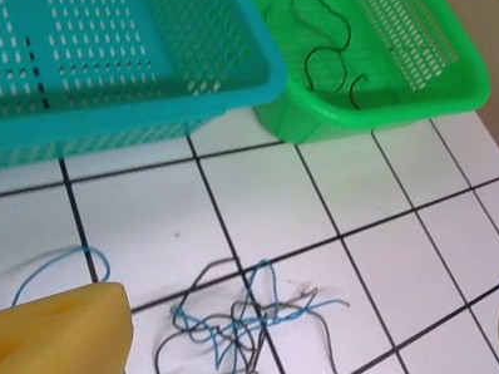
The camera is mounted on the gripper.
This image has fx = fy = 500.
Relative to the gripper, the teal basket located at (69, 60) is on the left.
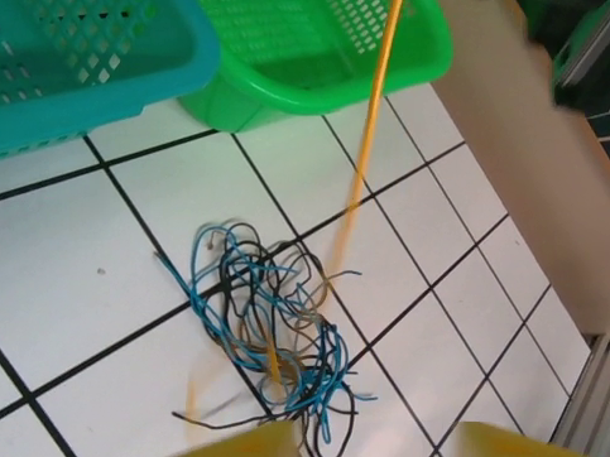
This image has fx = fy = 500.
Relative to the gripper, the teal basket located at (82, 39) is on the left.
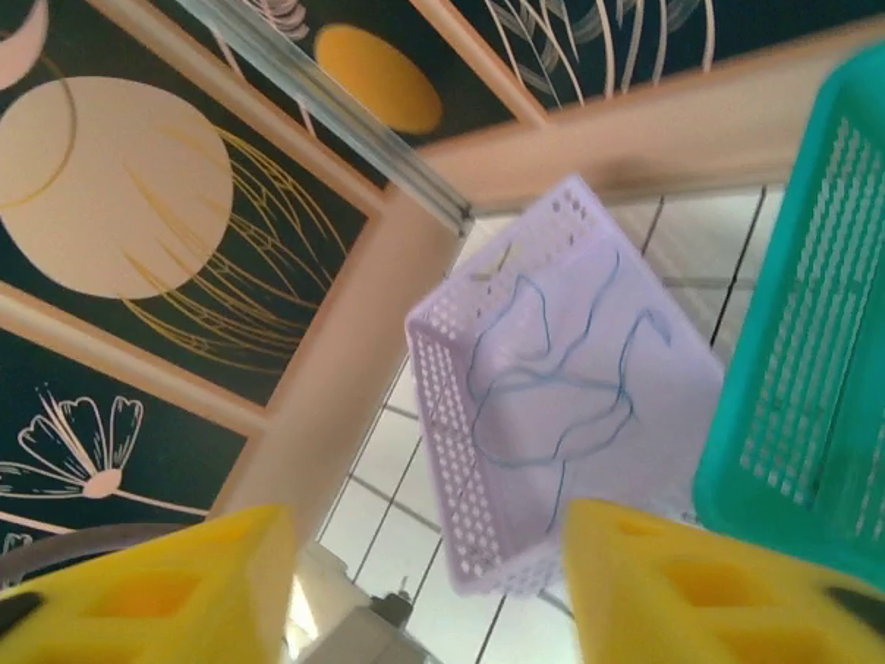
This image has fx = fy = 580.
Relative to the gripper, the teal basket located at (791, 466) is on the right.
